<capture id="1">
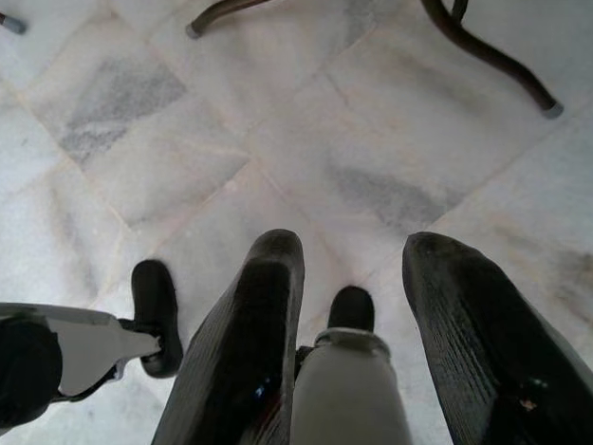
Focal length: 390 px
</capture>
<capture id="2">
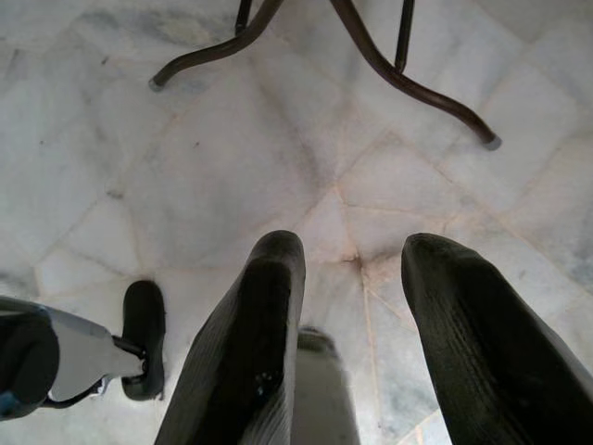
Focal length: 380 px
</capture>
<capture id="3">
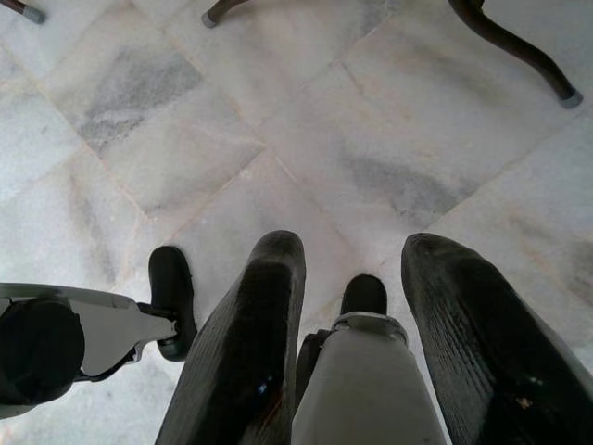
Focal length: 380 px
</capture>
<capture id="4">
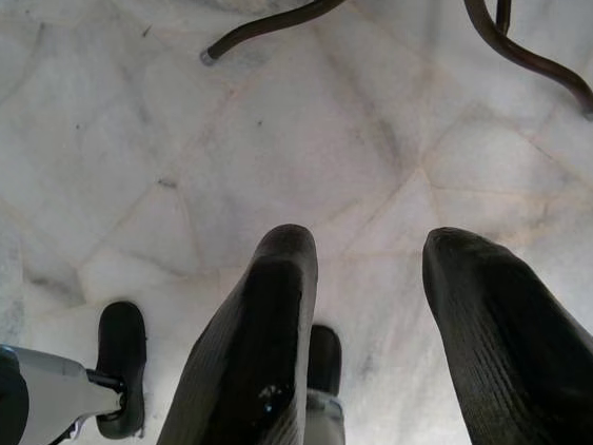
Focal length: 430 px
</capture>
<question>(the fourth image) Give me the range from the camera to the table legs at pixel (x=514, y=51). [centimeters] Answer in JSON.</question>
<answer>{"value_cm": 52.8}</answer>
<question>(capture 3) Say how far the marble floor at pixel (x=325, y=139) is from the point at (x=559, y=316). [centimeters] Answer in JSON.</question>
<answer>{"value_cm": 46.5}</answer>
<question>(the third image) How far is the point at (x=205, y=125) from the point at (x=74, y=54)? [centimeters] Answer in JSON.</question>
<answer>{"value_cm": 32.7}</answer>
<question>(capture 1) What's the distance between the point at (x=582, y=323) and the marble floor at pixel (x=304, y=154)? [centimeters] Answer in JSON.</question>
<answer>{"value_cm": 51.0}</answer>
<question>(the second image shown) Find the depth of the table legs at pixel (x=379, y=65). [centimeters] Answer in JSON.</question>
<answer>{"value_cm": 50.9}</answer>
